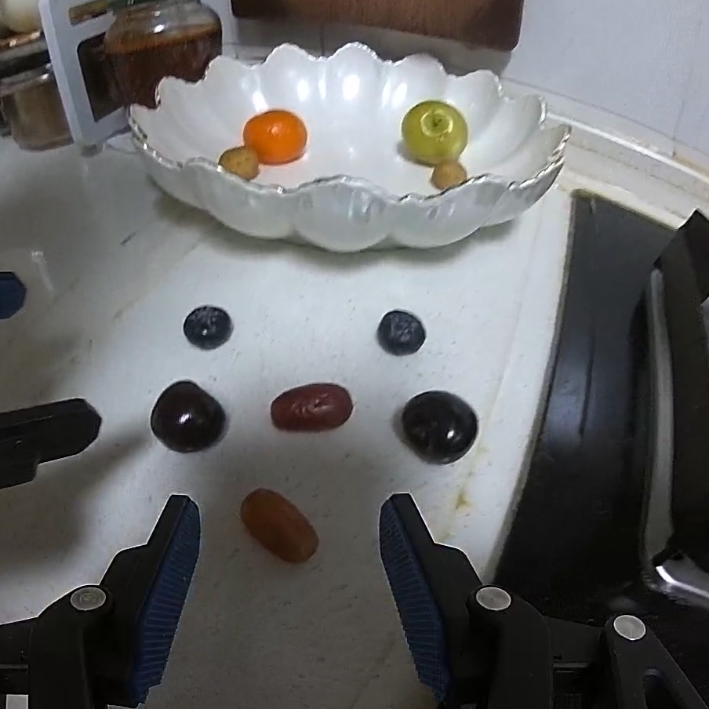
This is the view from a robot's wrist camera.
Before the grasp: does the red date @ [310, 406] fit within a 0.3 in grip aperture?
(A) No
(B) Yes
A
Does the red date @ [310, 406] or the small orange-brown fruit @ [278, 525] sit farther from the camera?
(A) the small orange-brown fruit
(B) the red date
B
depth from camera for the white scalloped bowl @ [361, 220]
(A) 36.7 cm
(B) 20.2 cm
B
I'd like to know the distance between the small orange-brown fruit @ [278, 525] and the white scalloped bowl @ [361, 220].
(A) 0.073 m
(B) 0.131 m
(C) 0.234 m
B
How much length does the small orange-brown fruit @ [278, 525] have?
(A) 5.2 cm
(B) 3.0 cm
B
